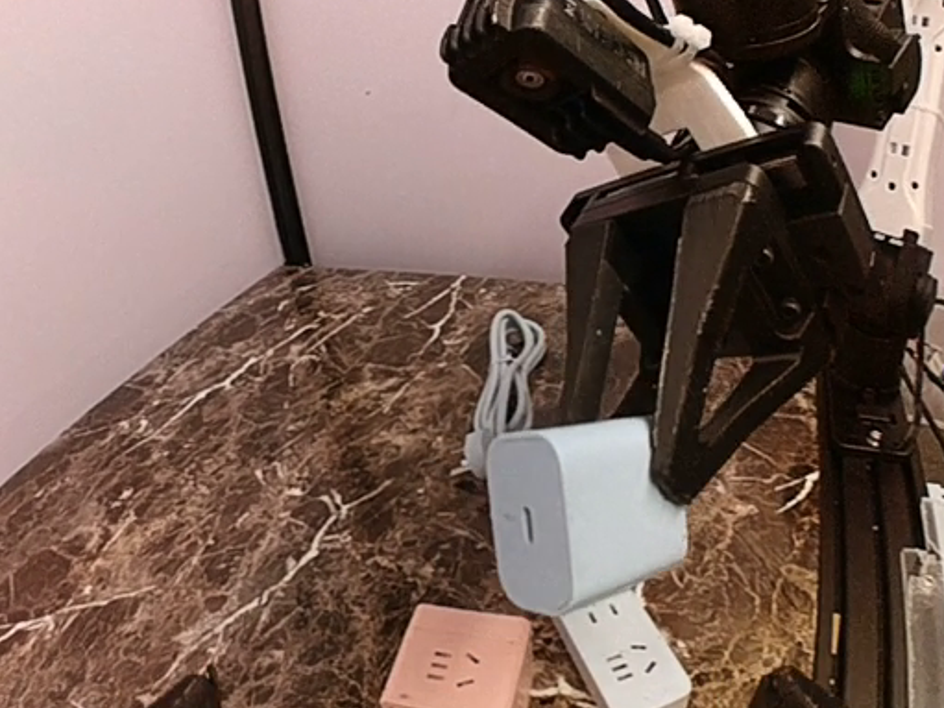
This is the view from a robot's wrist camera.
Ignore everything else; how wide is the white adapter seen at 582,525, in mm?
44 millimetres
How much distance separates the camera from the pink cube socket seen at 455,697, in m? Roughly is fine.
0.26 metres
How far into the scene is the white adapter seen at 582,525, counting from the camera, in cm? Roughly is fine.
13 centimetres
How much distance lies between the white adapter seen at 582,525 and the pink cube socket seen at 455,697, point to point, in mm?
169 millimetres
